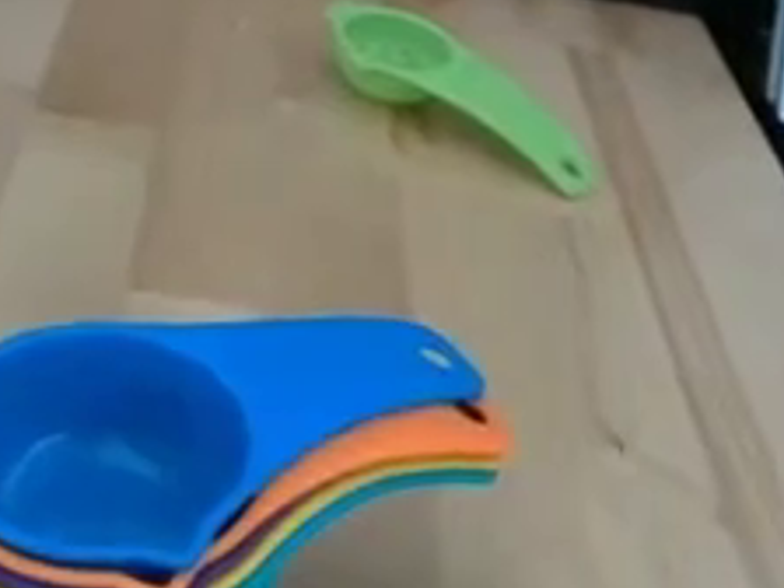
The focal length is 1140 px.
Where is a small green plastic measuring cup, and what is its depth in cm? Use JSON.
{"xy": [404, 64], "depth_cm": 47.5}
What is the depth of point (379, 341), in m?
0.28
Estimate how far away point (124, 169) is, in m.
0.41
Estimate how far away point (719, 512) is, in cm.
34.9
